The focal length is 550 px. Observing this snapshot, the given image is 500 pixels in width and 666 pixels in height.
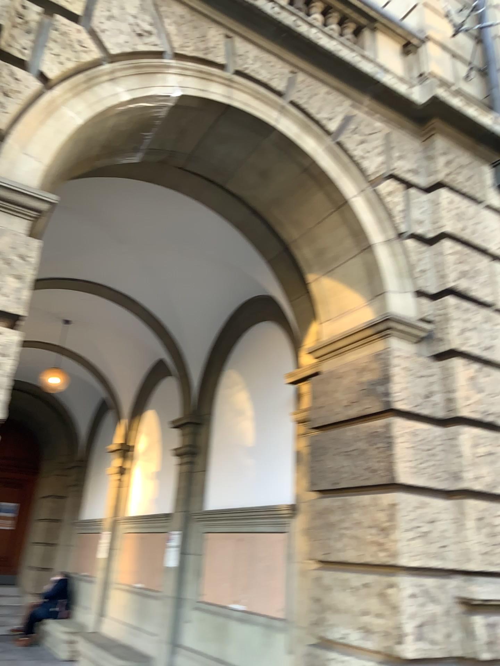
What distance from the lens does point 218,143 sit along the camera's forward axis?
4.39 meters

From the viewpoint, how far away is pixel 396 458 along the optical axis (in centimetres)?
371

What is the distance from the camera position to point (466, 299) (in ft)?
14.3

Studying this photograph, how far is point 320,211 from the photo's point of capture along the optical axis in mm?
4656

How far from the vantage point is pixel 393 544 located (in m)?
3.56

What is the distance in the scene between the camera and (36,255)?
2850mm

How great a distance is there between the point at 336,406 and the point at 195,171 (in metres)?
2.30

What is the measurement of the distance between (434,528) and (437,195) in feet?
8.70

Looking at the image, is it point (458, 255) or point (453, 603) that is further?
point (458, 255)

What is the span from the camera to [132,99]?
11.6 ft

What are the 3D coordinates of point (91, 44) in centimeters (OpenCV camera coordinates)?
(-98, -176, 344)

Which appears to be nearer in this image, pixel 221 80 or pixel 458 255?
pixel 221 80

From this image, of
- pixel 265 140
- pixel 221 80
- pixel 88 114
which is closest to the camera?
pixel 88 114

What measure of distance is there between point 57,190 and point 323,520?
3040 mm

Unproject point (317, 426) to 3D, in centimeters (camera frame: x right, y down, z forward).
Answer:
(57, 84, 458)

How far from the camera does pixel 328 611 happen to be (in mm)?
3963

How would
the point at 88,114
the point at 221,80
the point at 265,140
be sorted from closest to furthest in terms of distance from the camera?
the point at 88,114, the point at 221,80, the point at 265,140

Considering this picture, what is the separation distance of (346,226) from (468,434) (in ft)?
6.17

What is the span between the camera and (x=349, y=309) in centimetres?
464

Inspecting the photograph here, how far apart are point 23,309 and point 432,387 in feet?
9.52

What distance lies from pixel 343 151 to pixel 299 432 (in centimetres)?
238

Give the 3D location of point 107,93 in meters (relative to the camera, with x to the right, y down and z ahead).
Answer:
(-0.88, -1.45, 3.43)

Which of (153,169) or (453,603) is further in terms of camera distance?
(153,169)
